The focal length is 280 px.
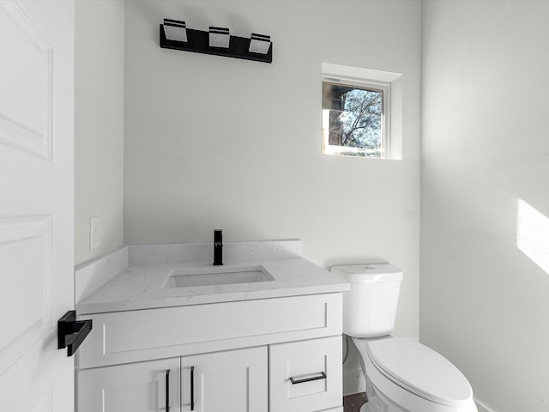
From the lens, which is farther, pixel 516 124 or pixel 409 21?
pixel 409 21

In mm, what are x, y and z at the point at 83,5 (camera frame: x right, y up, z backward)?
(-641, 672, -952)

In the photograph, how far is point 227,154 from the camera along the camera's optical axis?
156cm

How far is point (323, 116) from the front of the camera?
6.03ft

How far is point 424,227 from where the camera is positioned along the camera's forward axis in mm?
1885

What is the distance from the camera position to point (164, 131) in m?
1.48

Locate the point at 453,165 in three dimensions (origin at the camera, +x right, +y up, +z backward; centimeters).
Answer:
(106, 24, -168)

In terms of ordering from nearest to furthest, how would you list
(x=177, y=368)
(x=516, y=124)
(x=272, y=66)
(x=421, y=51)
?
(x=177, y=368)
(x=516, y=124)
(x=272, y=66)
(x=421, y=51)

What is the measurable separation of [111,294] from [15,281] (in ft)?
1.92

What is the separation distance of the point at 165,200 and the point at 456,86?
1.78 meters

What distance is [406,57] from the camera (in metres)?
1.89

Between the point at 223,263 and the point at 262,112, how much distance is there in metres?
0.86

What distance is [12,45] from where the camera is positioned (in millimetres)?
417

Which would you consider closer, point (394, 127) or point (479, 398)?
point (479, 398)

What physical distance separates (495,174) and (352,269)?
0.88 meters

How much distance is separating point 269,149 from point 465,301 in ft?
4.59

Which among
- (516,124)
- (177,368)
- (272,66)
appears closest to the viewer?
(177,368)

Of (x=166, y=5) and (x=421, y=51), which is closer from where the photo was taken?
(x=166, y=5)

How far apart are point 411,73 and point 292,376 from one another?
194 centimetres

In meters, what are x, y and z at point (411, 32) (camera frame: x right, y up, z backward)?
(0.92, 1.16, -1.90)

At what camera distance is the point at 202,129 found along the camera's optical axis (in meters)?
1.53

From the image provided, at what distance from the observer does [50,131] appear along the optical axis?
0.53 metres

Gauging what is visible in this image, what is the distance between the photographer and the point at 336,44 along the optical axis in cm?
174
